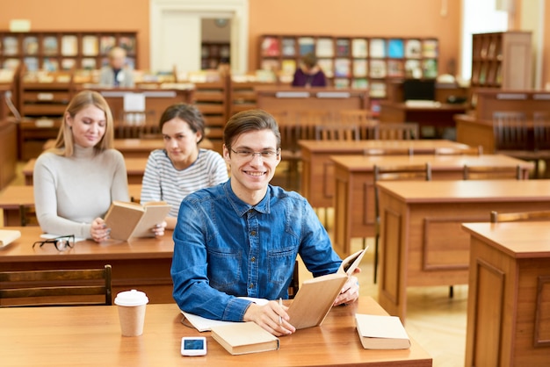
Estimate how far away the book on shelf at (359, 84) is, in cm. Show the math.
Opposite edges: (351, 83), (368, 83)
Actual size ≈ 32.2 cm
Apparent size = 368 − 351 = 17 px
Focal length ≈ 770 px
Distance from the camera = focal length × actual size ÷ apparent size = 770 × 32.2 ÷ 17 = 1458.5 cm
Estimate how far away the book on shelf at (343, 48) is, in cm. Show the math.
Opposite edges: (342, 38), (342, 56)
Actual size ≈ 33.5 cm
Apparent size = 56 − 38 = 18 px
Distance from the camera = focal length × actual size ÷ apparent size = 770 × 33.5 ÷ 18 = 1433.1 cm
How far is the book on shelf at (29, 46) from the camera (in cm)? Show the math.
Opposite edges: (30, 36), (30, 54)
Actual size ≈ 31.9 cm
Apparent size = 54 − 36 = 18 px
Distance from the camera = focal length × actual size ÷ apparent size = 770 × 31.9 ÷ 18 = 1364.6 cm
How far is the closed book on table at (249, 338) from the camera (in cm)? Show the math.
Opposite edges: (218, 343), (276, 336)
Actual size ≈ 14.8 cm
Apparent size = √((276 − 218)² + (343 − 336)²) = 58 px
Distance from the camera = focal length × actual size ÷ apparent size = 770 × 14.8 ÷ 58 = 196.5 cm
